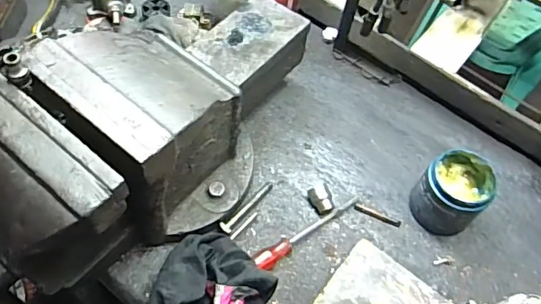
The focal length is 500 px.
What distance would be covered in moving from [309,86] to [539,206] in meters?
0.421

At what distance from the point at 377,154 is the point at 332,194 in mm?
121

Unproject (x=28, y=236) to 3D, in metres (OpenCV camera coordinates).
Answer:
(-0.225, 0.079, 0.452)

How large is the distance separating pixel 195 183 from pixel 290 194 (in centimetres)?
15.9

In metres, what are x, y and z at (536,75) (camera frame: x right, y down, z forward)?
(0.871, -0.253, 1.679)

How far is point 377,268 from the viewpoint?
70.1 centimetres

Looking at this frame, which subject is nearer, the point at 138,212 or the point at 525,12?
the point at 138,212

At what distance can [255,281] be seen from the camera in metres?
0.621

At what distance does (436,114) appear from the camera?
0.915m

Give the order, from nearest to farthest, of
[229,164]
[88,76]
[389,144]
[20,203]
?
[20,203] → [88,76] → [229,164] → [389,144]

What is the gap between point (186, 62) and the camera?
640 mm

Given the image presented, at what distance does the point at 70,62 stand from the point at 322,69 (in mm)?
516

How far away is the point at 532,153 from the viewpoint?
0.872 meters

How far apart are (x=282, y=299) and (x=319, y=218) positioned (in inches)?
5.13

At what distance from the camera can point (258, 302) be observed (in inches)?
26.25

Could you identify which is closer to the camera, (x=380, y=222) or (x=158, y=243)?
(x=158, y=243)

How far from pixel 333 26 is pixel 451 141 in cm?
29.9

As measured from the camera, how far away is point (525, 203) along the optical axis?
82.5cm

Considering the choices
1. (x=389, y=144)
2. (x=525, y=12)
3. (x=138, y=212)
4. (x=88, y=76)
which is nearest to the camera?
(x=88, y=76)

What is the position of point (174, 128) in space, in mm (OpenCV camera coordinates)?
(-98, -23, 493)

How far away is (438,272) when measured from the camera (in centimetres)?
73.9

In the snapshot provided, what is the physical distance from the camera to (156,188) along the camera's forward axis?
1.894 ft

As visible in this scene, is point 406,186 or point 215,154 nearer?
point 215,154
